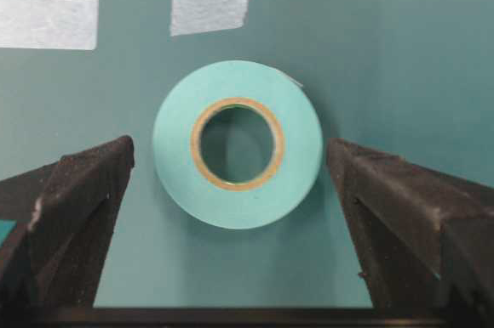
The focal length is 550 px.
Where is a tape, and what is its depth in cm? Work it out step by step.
Location: (220, 86)
Opposite edges: (152, 144), (322, 144)
Apparent span = 322 − 152 = 170 px
Physical span ≈ 5.4 cm
Depth = focal length × physical span ÷ apparent span = 550 × 5.4 ÷ 170 = 17.5 cm
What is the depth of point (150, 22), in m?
0.189
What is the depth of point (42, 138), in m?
0.189
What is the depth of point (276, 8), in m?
0.188
